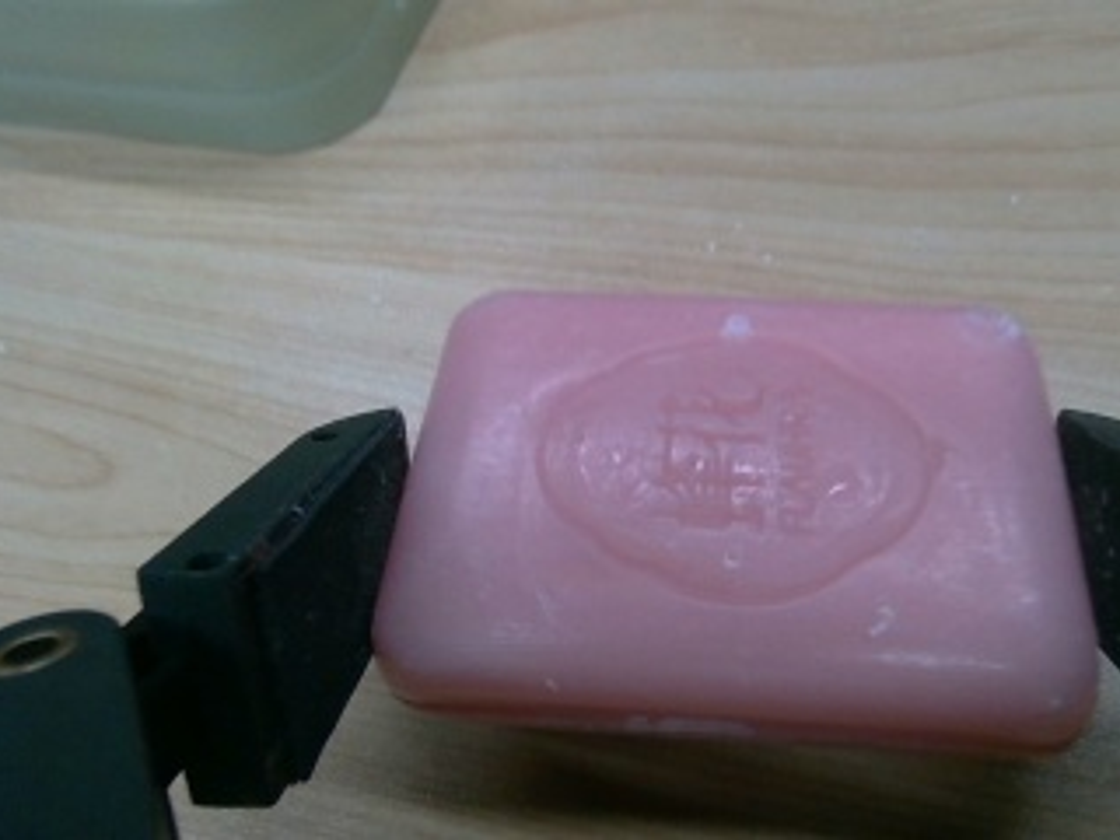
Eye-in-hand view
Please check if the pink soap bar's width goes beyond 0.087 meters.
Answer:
no
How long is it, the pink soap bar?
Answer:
approx. 0.070 meters
